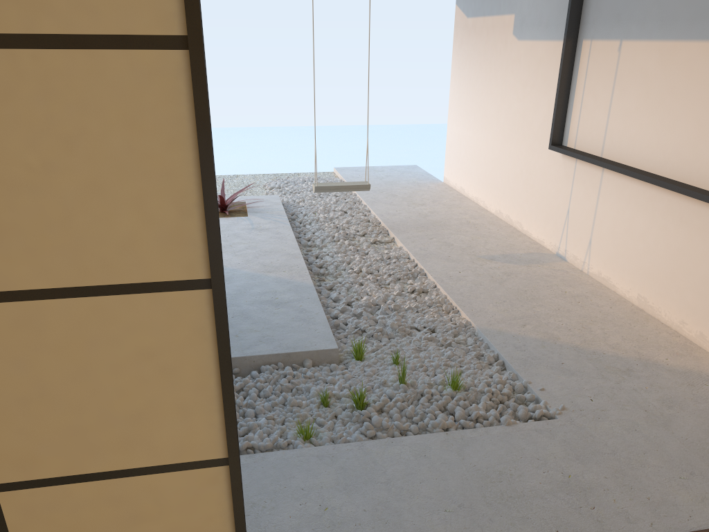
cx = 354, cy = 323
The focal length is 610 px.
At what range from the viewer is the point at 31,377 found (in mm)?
729

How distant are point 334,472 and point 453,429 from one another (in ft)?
1.86

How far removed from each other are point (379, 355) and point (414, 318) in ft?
1.79

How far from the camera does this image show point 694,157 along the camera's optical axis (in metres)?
3.16

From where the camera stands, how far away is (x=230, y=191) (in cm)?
665

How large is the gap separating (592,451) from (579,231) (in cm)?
230

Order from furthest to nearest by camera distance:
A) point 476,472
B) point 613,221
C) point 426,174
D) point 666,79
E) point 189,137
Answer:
point 426,174 → point 613,221 → point 666,79 → point 476,472 → point 189,137

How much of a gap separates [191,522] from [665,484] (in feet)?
6.42

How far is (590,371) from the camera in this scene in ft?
9.81

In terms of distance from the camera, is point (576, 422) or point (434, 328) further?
point (434, 328)

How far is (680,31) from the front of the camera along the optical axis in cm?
318

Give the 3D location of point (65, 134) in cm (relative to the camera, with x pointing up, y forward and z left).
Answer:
(20, 63, 30)

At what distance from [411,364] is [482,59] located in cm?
382

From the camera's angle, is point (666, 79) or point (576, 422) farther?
point (666, 79)

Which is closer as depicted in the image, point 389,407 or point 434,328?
point 389,407

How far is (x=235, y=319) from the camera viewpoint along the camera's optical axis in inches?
132

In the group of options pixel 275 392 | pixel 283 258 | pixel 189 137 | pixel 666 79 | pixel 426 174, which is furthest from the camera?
pixel 426 174

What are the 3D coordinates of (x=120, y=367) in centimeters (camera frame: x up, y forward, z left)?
(-5, 75, 29)

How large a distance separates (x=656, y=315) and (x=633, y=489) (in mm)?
1686

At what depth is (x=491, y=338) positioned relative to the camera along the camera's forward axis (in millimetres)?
3313

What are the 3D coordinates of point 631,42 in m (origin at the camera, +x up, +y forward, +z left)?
(1.64, 3.57, -1.62)

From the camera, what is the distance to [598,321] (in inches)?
139

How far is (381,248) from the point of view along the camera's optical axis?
4.86 m
